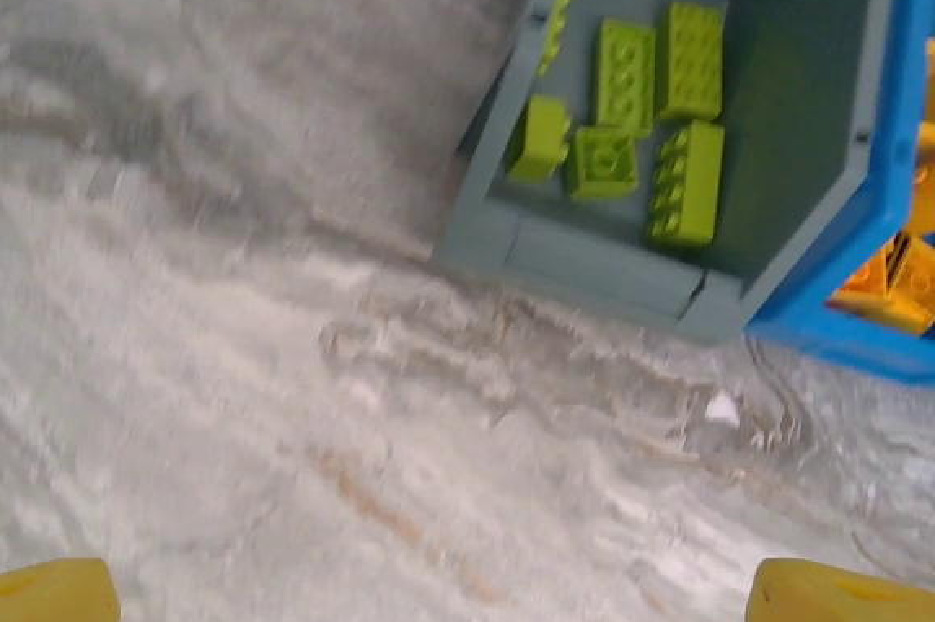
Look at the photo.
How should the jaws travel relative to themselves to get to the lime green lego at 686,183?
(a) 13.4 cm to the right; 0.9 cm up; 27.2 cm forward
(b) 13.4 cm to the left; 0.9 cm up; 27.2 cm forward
(a)
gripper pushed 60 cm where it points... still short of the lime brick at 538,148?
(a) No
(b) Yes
(a)
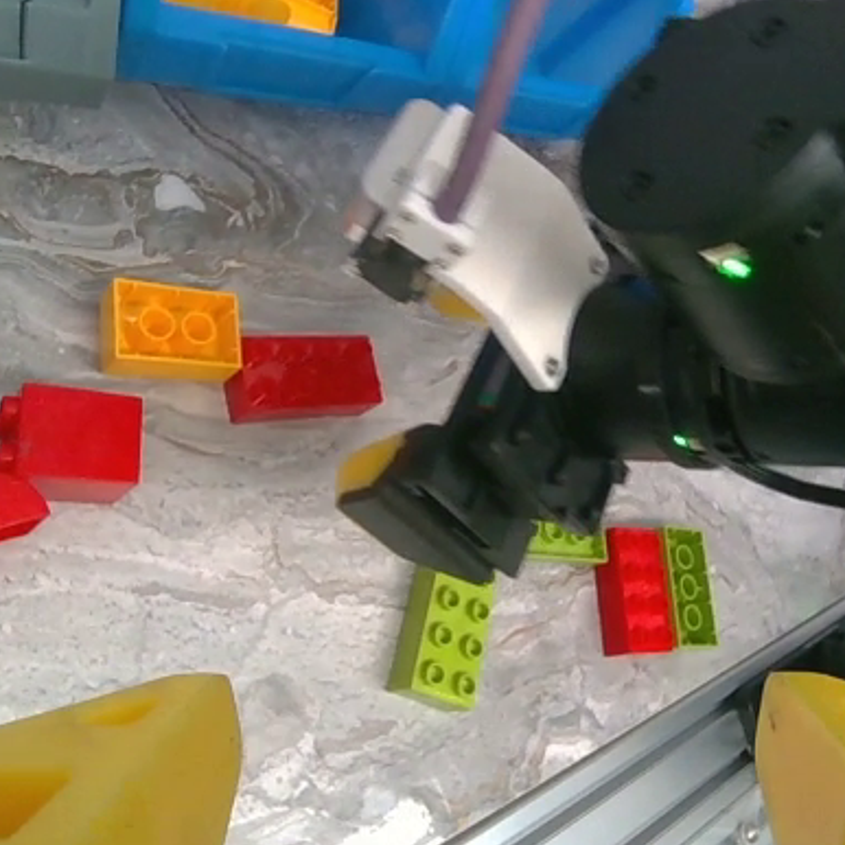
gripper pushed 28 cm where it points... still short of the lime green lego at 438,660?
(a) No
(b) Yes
(a)
